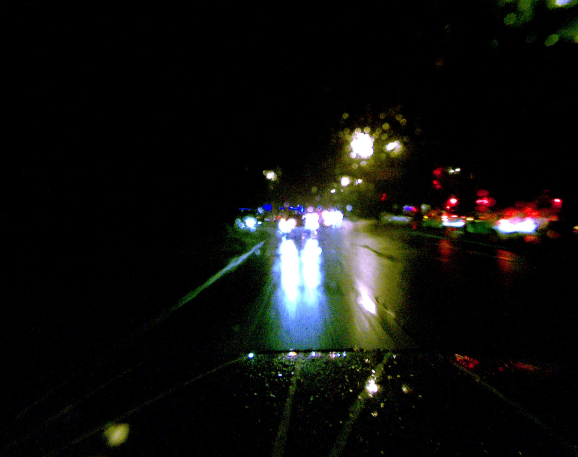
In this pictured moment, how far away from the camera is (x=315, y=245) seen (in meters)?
13.4

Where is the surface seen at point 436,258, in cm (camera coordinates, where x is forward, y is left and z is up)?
(896, -513, -104)

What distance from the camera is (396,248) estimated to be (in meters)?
11.7

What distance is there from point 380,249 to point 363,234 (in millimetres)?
8825

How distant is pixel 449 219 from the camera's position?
64.4 ft

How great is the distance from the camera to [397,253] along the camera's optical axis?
404 inches

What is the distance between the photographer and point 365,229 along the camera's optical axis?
81.6 ft

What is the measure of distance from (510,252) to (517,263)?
2.31m

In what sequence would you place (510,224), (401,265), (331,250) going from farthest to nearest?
(510,224)
(331,250)
(401,265)

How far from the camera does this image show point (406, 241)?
46.2 ft

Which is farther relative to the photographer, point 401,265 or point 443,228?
point 443,228

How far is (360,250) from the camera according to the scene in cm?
1156

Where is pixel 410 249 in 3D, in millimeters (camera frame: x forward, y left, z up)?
(11345, -5336, -925)

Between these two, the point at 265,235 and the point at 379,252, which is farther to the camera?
the point at 265,235

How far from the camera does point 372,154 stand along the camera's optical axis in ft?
92.5

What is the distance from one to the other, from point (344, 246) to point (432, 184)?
30805mm

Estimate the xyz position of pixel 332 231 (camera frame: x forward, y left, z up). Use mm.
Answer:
(23652, -3934, -242)

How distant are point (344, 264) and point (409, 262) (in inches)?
84.8

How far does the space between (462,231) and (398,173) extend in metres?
13.2

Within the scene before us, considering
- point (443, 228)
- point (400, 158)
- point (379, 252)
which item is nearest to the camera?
point (379, 252)

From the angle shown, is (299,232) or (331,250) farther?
(299,232)

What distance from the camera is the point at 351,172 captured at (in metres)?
29.5

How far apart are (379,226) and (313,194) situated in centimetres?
3968
